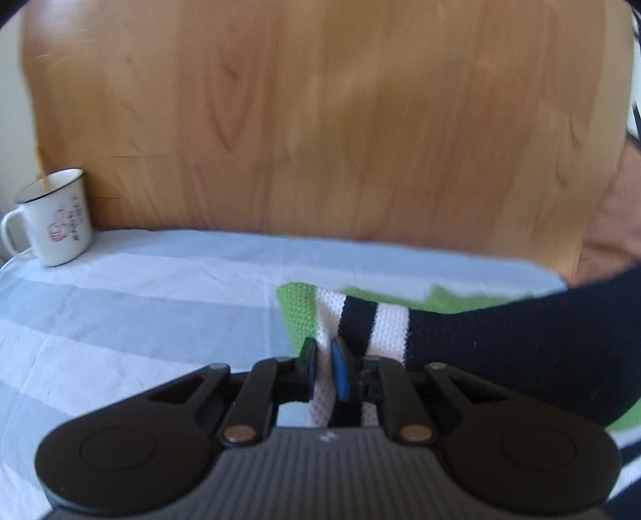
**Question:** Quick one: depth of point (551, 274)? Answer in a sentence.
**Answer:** From the viewpoint of this photo, point (551, 274) is 34.1 centimeters away.

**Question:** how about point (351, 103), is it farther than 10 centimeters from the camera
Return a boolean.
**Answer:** true

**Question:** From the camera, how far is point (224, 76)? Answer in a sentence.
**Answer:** Relative to the camera, point (224, 76) sits at a depth of 20.3 centimeters.

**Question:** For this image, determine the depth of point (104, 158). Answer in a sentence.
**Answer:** The scene depth at point (104, 158) is 23.0 centimeters.

